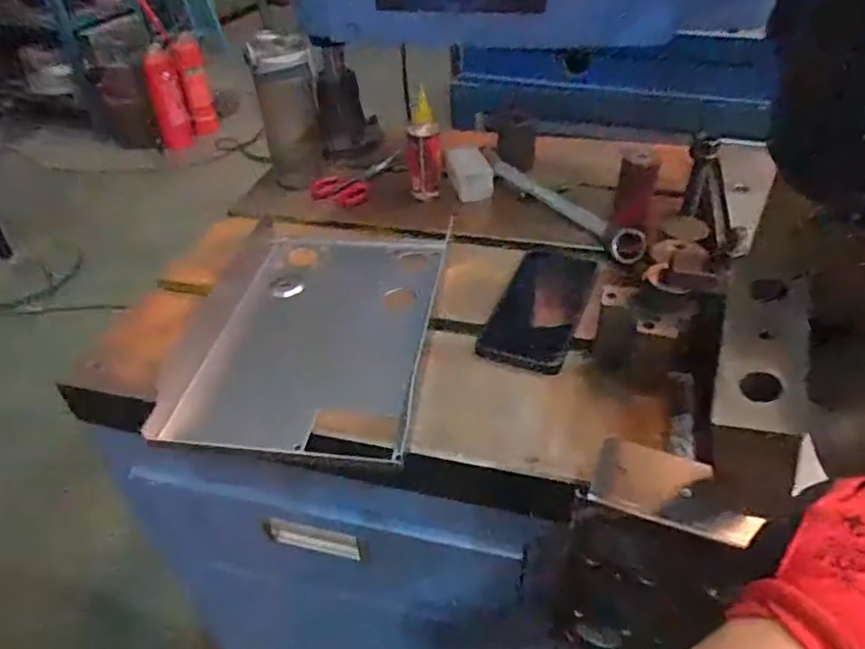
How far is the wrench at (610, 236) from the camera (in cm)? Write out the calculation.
Opposite edges: (488, 162), (646, 248)
Actual size across the line of sight ≈ 21.3 cm
Size in the image = √((646 − 488)² + (248 − 162)²) = 180 px
Focal length ≈ 610 px
Depth = focal length × actual size ÷ size in the image = 610 × 21.3 ÷ 180 = 72.2 cm
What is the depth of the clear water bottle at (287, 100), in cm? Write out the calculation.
Opposite edges: (263, 30), (306, 188)
Actual size across the line of sight ≈ 21.4 cm
Size in the image = √((306 − 263)² + (188 − 30)²) = 164 px
Depth = focal length × actual size ÷ size in the image = 610 × 21.4 ÷ 164 = 79.6 cm
